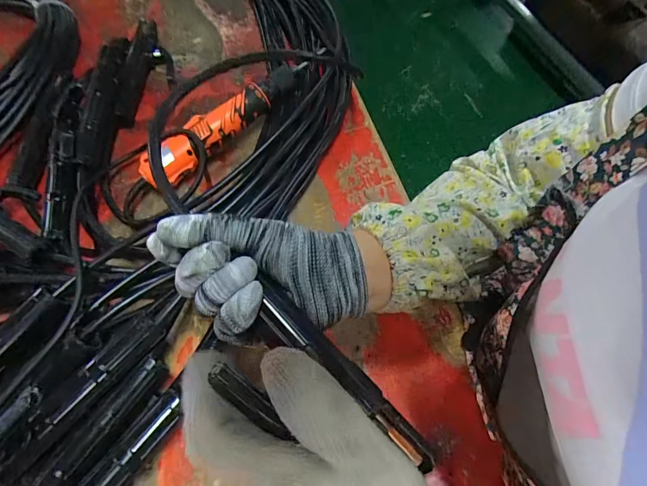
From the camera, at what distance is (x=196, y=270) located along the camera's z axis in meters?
0.21

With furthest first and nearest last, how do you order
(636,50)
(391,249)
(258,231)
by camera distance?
(636,50) > (391,249) > (258,231)

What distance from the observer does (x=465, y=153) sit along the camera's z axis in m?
2.00

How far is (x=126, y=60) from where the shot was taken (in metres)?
0.51

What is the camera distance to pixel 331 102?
508 millimetres

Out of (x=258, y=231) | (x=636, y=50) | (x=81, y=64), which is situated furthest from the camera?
(x=636, y=50)

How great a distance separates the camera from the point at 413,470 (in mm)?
182

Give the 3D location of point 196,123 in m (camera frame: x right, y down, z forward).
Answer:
(-0.158, -0.149, 0.472)

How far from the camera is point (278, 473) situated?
17.0cm

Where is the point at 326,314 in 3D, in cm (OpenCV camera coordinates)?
(0.2, 4.4, 23.5)

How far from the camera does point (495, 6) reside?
1932 mm

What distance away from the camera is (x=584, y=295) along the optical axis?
7.25 inches

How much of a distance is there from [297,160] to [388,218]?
0.769ft

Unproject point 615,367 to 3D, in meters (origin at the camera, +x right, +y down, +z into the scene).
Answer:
(0.127, 0.054, 0.164)

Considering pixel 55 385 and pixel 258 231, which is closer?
pixel 258 231

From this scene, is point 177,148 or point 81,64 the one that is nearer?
point 177,148

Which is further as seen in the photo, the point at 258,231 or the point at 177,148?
the point at 177,148

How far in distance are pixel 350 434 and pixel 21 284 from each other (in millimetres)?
371

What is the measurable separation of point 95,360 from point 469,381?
1.122 ft

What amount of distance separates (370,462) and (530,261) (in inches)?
7.38

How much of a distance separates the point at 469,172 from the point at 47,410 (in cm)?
39.3

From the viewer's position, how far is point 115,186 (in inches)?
19.01

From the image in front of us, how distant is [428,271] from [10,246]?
0.42 m
